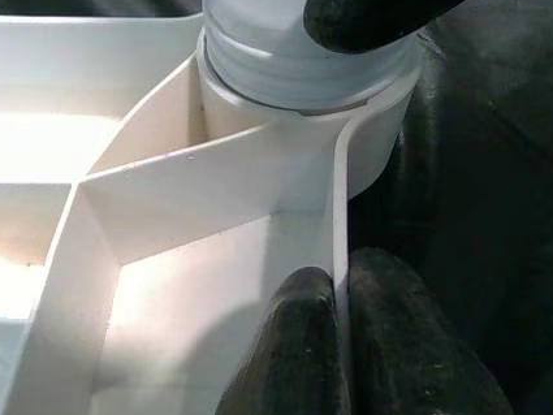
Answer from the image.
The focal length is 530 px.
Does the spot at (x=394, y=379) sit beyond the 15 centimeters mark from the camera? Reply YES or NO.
NO
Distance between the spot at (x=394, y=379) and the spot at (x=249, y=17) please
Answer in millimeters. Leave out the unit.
80
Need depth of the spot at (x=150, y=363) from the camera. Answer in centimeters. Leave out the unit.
13.8
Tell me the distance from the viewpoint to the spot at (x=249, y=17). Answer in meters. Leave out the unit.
0.111
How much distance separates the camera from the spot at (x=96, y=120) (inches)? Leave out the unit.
7.7
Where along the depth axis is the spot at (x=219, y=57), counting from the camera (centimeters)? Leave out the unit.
13.6
